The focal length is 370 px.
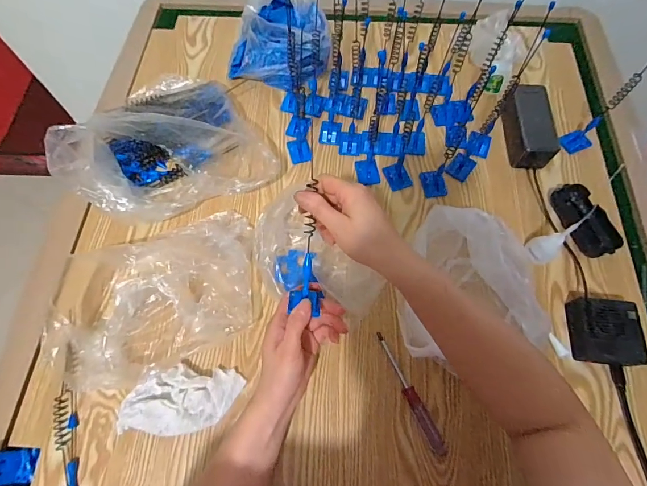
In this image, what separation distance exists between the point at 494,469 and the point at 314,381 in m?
0.229

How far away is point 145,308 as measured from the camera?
18.79 inches

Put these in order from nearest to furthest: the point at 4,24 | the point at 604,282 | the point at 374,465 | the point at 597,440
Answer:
1. the point at 597,440
2. the point at 374,465
3. the point at 604,282
4. the point at 4,24

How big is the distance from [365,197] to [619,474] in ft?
1.048

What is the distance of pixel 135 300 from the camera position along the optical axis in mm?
477

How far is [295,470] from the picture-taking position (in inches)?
16.76

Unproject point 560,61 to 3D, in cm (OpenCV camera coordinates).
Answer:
(42.5, -32.4, 65.4)

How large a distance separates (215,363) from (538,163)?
21.55 inches

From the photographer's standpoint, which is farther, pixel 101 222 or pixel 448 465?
pixel 101 222

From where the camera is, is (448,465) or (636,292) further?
(636,292)

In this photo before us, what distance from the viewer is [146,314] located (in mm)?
476

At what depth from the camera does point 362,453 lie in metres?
0.432

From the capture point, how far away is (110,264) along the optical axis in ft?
1.707

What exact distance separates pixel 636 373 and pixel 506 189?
0.291 m

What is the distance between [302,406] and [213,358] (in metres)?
0.129

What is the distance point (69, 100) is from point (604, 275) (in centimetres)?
131.2

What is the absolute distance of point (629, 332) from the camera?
0.449 m

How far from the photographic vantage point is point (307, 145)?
0.595 meters

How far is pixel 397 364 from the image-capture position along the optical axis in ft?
1.537

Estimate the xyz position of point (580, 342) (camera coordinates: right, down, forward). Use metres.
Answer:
(0.330, 0.128, 0.470)

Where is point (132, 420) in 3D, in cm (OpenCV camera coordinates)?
(-22.4, 20.7, 42.7)

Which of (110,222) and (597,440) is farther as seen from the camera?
(110,222)

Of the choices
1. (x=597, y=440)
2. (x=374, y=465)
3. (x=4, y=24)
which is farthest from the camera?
(x=4, y=24)
